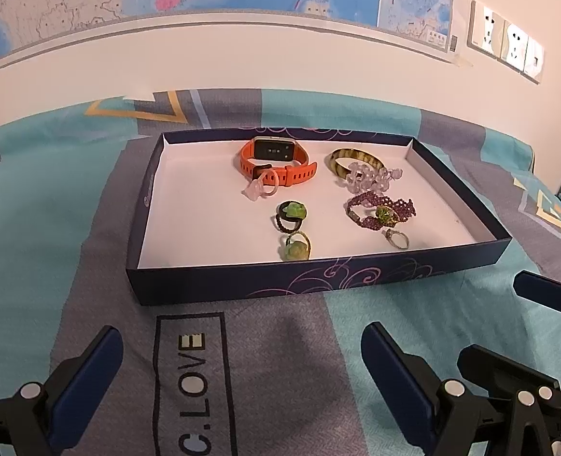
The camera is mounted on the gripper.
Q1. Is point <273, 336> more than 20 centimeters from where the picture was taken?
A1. no

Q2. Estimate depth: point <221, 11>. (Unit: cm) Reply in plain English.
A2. I'd estimate 29.6 centimeters.

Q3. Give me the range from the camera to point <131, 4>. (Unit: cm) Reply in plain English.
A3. Close to 26.0 centimeters.

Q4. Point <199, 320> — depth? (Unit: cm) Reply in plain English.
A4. Estimated at 15.8 centimeters.

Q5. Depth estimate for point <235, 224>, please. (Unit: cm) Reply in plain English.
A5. Roughly 22.0 centimeters from the viewpoint.

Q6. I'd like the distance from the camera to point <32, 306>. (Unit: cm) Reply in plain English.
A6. Depth: 13.9 centimeters.

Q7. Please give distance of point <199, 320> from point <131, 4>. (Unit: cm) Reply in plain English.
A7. Looks like 37.8 centimeters.

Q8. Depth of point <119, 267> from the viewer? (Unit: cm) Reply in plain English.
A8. Somewhere near 17.7 centimeters.

